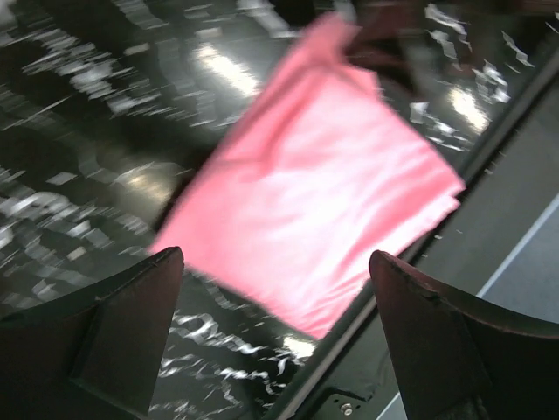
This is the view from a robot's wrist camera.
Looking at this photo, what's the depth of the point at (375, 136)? Roughly 0.264 meters
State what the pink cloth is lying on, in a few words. A shiny black surface
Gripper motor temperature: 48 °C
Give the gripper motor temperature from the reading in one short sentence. The gripper motor temperature is 48 °C.
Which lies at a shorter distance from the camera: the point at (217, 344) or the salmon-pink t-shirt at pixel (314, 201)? The salmon-pink t-shirt at pixel (314, 201)
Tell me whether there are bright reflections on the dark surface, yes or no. Yes, there are.
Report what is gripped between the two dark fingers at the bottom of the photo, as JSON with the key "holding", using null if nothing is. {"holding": null}
